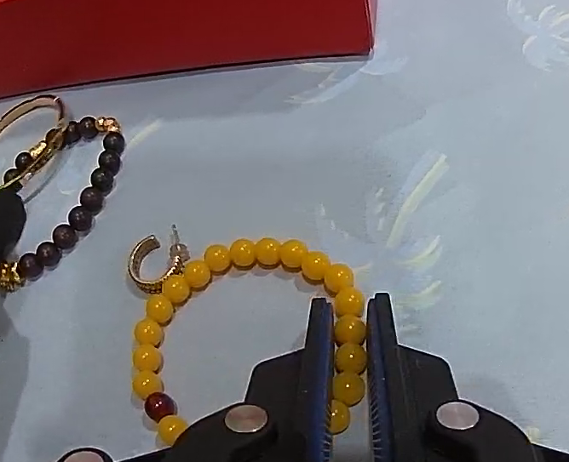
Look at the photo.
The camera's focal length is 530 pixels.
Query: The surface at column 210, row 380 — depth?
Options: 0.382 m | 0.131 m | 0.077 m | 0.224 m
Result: 0.131 m
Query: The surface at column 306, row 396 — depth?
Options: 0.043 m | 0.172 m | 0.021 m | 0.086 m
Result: 0.086 m
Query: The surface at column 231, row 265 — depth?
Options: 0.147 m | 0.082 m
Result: 0.147 m
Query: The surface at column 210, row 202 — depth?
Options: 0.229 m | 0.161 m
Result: 0.161 m
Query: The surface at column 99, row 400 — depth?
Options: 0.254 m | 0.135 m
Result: 0.135 m
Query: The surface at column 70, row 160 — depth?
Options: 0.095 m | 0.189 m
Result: 0.189 m
